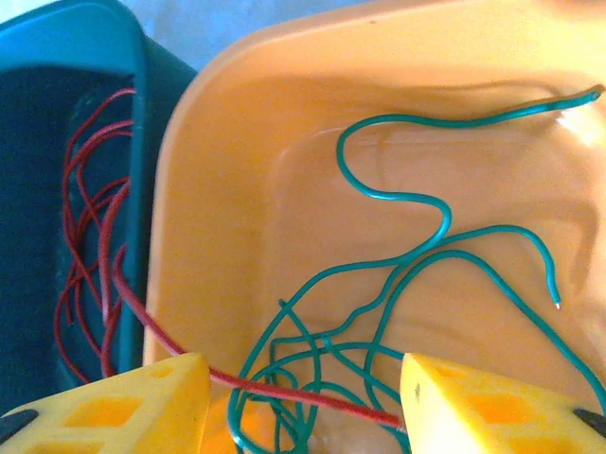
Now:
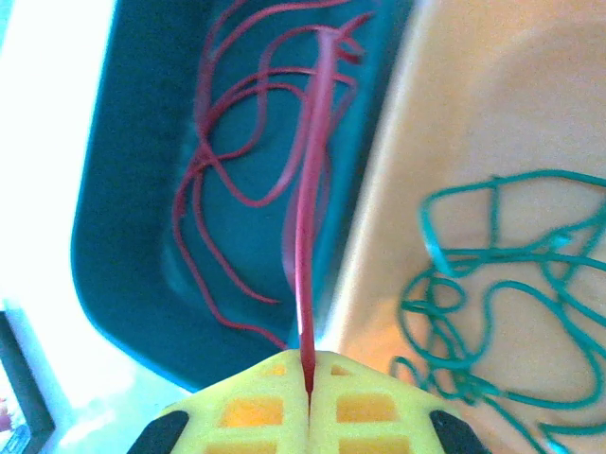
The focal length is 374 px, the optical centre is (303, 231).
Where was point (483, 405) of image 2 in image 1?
out of view
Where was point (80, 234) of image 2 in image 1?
out of view
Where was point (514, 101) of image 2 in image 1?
[308, 196]
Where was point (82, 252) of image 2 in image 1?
out of view
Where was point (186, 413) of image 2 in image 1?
on the gripper
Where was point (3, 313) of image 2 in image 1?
out of view
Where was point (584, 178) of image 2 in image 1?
[369, 263]
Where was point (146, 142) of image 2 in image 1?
[17, 264]
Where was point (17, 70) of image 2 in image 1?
out of view
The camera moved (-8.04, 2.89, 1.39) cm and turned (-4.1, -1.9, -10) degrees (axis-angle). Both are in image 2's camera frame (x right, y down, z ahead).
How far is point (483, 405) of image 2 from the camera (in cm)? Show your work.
In image 1: out of view, so can't triangulate
Depth ≈ 16.3 cm
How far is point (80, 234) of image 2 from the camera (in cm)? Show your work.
In image 1: out of view, so can't triangulate
Depth ≈ 21.7 cm
